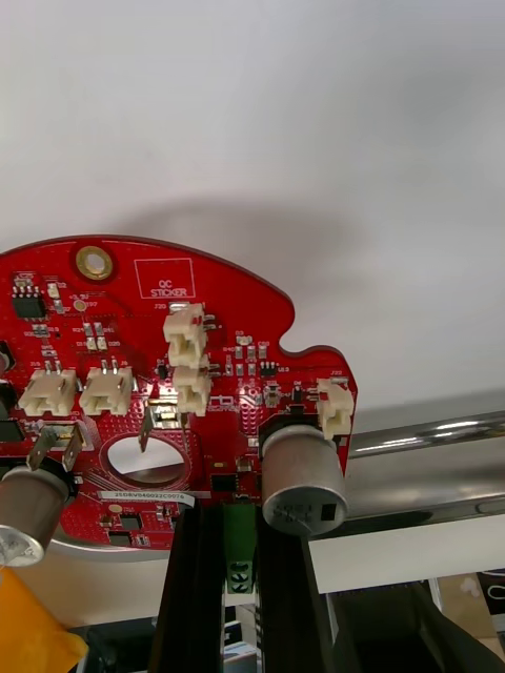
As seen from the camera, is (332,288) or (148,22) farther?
(332,288)

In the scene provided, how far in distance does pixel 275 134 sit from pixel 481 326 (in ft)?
0.300

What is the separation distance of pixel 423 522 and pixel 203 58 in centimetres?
15.4

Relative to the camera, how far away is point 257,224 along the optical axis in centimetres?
10.7

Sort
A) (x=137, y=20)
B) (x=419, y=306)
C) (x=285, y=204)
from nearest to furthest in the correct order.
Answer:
(x=137, y=20), (x=285, y=204), (x=419, y=306)

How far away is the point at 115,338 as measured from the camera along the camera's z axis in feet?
0.263

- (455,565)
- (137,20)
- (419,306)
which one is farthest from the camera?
(455,565)

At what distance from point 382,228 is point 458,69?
0.125 feet

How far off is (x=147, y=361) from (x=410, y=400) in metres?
0.108

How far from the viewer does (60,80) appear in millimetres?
86

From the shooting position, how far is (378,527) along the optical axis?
0.469 feet

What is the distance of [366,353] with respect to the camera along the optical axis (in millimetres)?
137

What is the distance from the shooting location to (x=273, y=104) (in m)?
0.092

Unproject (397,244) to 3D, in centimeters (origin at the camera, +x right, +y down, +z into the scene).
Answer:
(4.3, -2.3, 11.4)

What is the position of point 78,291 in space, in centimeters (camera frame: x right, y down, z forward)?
(-3.0, -0.6, 7.6)

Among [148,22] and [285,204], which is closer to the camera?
[148,22]

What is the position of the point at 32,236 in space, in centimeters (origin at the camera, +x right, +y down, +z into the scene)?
(-5.3, -2.3, 10.4)

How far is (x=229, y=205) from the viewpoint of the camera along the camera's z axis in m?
0.104

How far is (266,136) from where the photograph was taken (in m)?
0.095

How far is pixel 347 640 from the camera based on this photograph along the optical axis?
43.7cm

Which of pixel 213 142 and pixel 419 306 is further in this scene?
pixel 419 306

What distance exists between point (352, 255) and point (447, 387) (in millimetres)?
69
